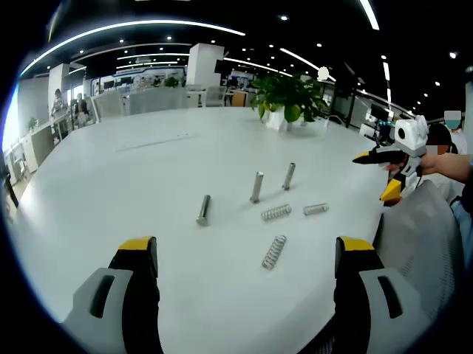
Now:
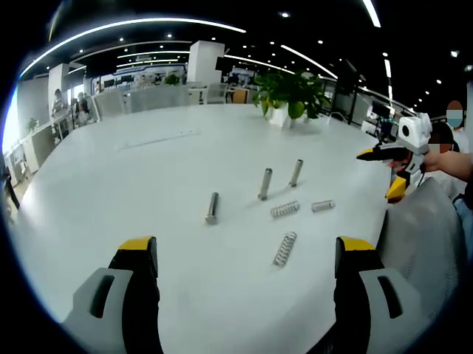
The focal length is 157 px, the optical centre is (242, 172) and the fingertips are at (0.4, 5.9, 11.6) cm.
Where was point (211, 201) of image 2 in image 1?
[202, 203]
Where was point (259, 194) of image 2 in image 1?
[251, 197]
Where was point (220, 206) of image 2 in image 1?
[211, 208]
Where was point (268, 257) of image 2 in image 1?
[258, 260]
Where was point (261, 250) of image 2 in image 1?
[250, 252]
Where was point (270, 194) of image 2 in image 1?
[262, 197]
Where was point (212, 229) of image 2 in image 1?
[204, 231]
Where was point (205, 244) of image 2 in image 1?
[197, 245]
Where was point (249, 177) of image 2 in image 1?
[242, 180]
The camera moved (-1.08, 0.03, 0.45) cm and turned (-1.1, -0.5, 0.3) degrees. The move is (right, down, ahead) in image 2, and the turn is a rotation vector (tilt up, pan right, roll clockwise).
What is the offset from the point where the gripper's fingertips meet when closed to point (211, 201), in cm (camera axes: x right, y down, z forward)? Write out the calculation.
Match in image 1: (202, 203)
Lens distortion: small
Without the rotation = (202, 203) rotated by (1.1, 0.5, -0.3) degrees = (204, 200)
Parallax in x = 204 - 211 = -7 px, too small to triangulate
Depth: about 24.1 cm
Right of the camera: about -4.9 cm
Down from the camera: about 4.6 cm
From the fingertips = (right, down, depth) - fingertips = (-4.9, 4.6, 24.1) - (0.4, 5.9, 11.6) = (-5.3, -1.3, 12.5) cm
Would closing now pinch that exact spot? no
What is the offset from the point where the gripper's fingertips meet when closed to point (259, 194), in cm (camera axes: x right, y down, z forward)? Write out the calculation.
Match in image 1: (251, 197)
Lens distortion: small
Without the rotation = (251, 197) rotated by (1.1, 0.5, -0.3) degrees = (252, 194)
Parallax in x = 252 - 259 = -7 px, too small to triangulate
Depth: about 27.1 cm
Right of the camera = (x - centre x) * depth / focal length = (259 - 242) * 27.1 / 157 = 2.9 cm
Down from the camera = (y - centre y) * depth / focal length = (194 - 172) * 27.1 / 157 = 3.8 cm
From the fingertips = (right, down, depth) - fingertips = (2.9, 3.8, 27.1) - (0.4, 5.9, 11.6) = (2.5, -2.1, 15.5) cm
Would closing now pinch that exact spot? no
